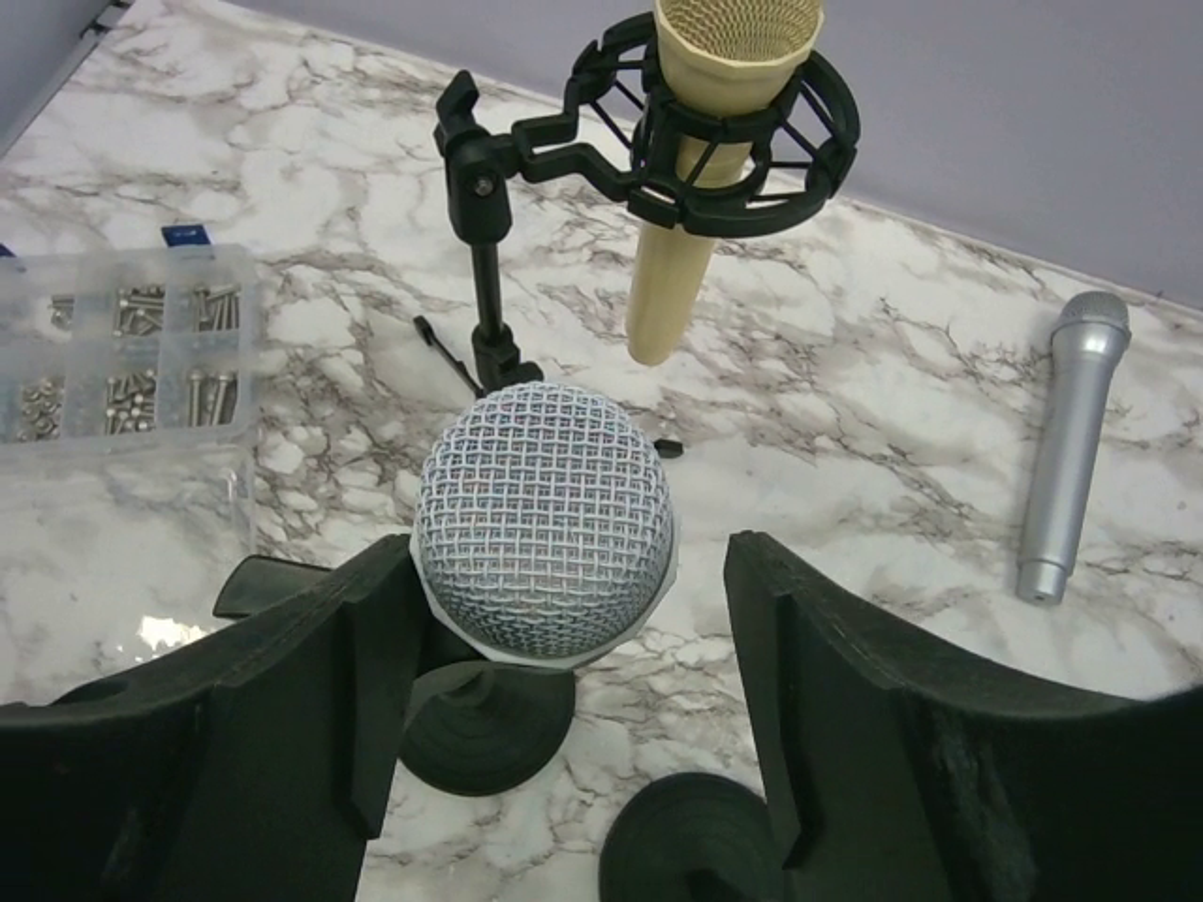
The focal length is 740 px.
**Sorting the silver handheld microphone at pixel (1093, 337) and the white microphone at pixel (546, 530) by pixel x in ascending order, which comes first, the white microphone at pixel (546, 530) or the silver handheld microphone at pixel (1093, 337)?**
the white microphone

**If paint floods the photo upward from the bottom, does the white microphone at pixel (546, 530) stay clear of it longer than the cream microphone at pixel (728, 51)?**
no

**With only the camera's flash lighting them and equally reflective surfaces, which should I tell someone will look dimmer, the silver handheld microphone at pixel (1093, 337) or the cream microphone at pixel (728, 51)?**
the silver handheld microphone

**If this photo were flipped top to bottom, which half would the silver handheld microphone at pixel (1093, 337) appear in, right or left?**
right

**If this photo were flipped top-to-bottom, would the white microphone at pixel (546, 530) appear to the right or left of the cream microphone at pixel (728, 51)?**
left

**In a top-to-bottom list of what's in the photo, would the cream microphone at pixel (728, 51) be placed after the white microphone at pixel (546, 530)?**
no

